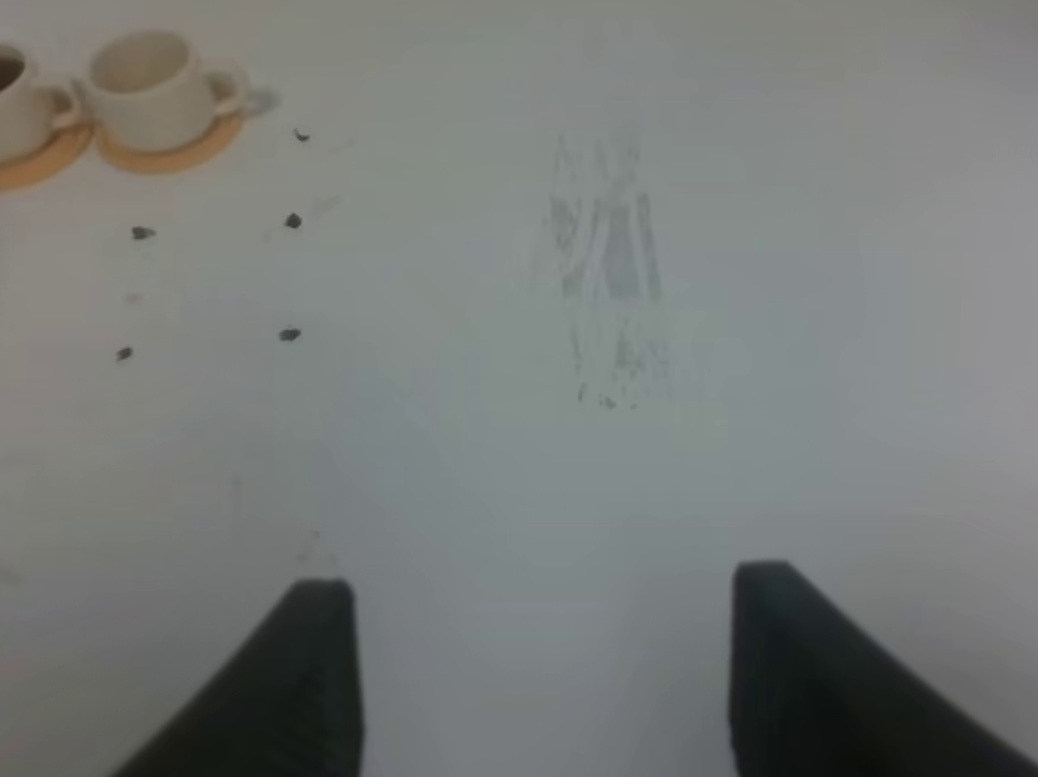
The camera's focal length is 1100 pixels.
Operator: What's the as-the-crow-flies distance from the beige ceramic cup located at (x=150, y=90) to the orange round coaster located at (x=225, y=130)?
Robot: approximately 5.0 cm
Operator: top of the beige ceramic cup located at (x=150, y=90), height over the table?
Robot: approximately 4.6 cm
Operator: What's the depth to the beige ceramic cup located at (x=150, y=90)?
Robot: approximately 51.9 cm
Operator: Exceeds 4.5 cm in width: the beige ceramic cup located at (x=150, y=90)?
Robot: yes
